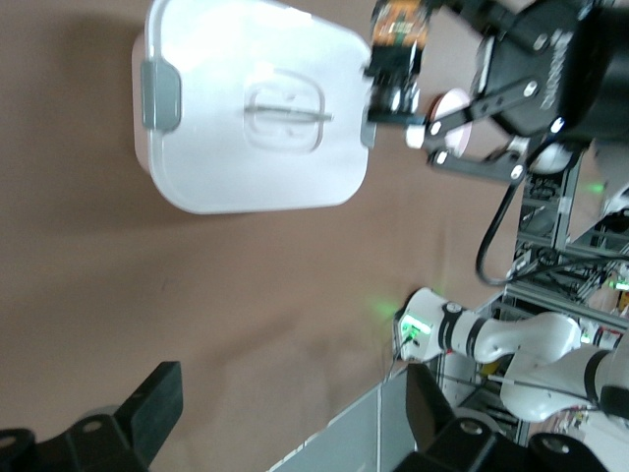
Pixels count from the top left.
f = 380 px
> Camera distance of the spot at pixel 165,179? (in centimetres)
Its depth is about 39 cm.
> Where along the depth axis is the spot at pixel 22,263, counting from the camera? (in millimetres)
Approximately 455 mm.
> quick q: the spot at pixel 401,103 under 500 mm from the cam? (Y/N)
Y
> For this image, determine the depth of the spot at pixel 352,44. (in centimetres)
It's roughly 51 cm from the lens.
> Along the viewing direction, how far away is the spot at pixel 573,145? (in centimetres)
26 cm from the camera.
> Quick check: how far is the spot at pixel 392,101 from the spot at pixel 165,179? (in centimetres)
25 cm or so.
